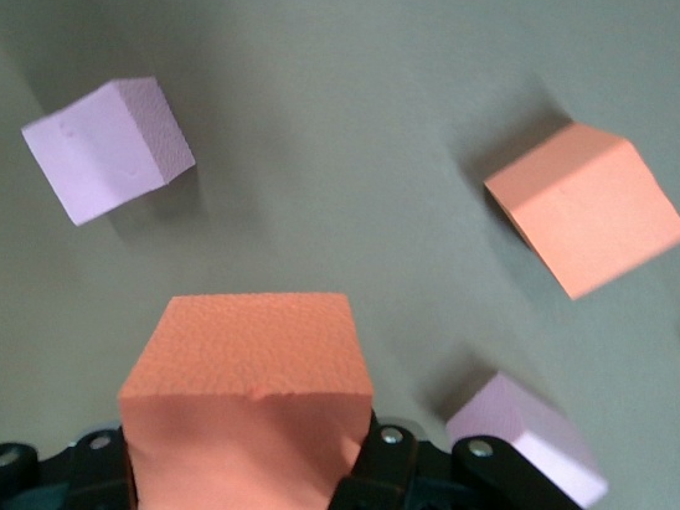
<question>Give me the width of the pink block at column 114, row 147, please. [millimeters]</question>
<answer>Probably around 81 mm.</answer>
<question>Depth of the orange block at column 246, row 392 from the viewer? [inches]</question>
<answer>4.4 in, roughly.</answer>
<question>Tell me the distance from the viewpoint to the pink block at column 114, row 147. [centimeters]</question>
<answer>I'd estimate 26.0 cm.</answer>
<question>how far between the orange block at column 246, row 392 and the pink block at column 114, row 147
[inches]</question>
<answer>That's roughly 7.4 in.</answer>
